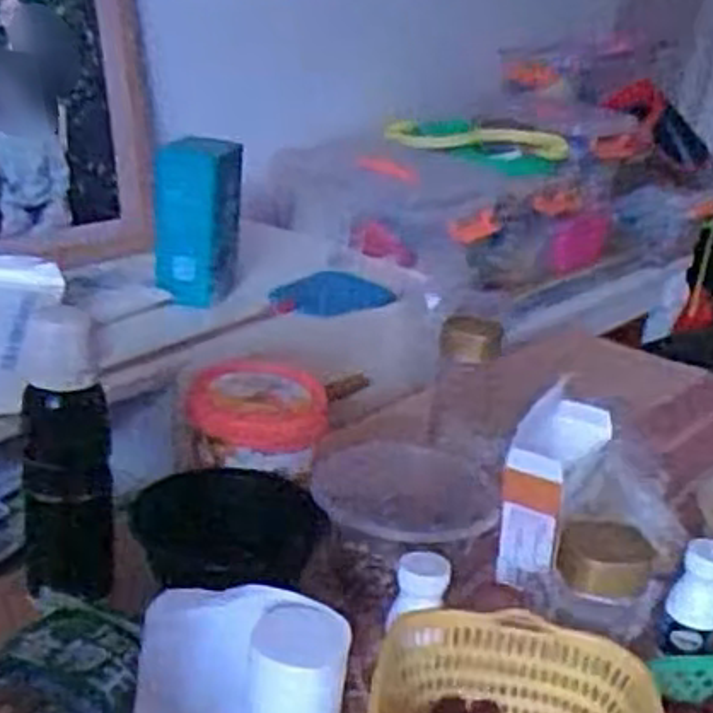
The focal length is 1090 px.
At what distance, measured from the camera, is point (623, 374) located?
159.2 cm

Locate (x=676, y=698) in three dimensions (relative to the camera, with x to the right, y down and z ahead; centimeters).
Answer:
(23.9, 25.5, 79.4)

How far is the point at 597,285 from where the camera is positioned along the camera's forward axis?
5.925 feet

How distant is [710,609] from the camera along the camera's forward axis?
0.87m

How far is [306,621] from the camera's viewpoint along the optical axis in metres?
0.70

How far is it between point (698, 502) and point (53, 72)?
888mm

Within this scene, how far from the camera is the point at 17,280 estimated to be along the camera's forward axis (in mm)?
1091

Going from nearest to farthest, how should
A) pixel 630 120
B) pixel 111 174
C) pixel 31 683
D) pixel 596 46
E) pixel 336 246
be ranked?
1. pixel 31 683
2. pixel 111 174
3. pixel 336 246
4. pixel 630 120
5. pixel 596 46

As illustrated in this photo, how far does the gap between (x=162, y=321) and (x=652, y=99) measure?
1.11 meters

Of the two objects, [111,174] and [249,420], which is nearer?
[249,420]

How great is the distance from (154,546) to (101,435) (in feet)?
0.47

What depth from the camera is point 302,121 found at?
1.68 m

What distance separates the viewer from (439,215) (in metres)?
1.55

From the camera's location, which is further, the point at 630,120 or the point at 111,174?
the point at 630,120

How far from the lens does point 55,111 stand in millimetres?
1336

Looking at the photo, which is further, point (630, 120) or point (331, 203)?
point (630, 120)

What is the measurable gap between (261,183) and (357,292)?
0.33 meters

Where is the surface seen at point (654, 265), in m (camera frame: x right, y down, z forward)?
(0.542, -0.163, 2.020)

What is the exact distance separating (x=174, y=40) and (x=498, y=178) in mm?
506

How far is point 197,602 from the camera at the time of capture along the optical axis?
29.26 inches

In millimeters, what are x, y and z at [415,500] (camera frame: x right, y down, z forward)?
(53, 131, 978)

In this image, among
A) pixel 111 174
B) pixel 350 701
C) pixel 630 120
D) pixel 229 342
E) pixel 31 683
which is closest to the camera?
pixel 31 683

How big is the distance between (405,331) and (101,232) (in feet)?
1.41
